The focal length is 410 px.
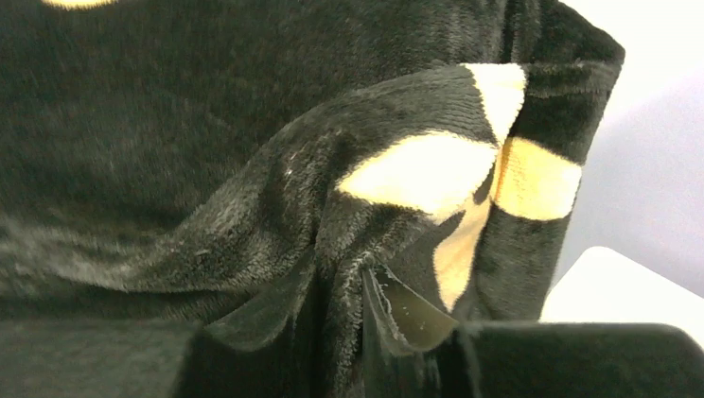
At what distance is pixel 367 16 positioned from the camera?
16.1cm

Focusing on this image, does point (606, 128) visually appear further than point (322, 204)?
Yes

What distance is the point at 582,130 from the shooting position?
0.161 meters

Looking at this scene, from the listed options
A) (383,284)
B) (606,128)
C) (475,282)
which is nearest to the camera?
(383,284)

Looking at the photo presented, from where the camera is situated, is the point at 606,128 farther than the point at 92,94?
Yes

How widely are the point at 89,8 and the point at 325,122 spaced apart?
10.7cm

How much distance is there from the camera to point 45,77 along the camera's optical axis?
0.498 ft

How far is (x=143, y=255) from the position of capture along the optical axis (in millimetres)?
139

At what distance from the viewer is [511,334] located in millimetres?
34

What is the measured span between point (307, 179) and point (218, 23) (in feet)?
0.252

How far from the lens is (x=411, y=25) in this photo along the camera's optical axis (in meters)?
0.158

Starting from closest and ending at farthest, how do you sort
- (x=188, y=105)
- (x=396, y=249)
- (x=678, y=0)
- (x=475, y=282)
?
(x=396, y=249)
(x=188, y=105)
(x=475, y=282)
(x=678, y=0)

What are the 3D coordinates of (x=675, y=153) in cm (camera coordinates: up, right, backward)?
(6.3, 44.6, -56.9)

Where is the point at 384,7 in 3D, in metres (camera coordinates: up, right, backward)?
(0.075, 0.013, -0.161)

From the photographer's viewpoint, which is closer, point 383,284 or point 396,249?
point 383,284

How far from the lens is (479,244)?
179 millimetres

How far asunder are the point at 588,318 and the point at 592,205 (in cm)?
25.9

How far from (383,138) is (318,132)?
0.070ft

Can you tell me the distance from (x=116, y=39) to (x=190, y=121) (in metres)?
0.044

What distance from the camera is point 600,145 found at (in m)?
0.619

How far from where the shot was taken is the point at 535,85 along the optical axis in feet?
0.511

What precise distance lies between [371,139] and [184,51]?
0.084m

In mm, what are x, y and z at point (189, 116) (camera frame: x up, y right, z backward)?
(31, -62, -155)
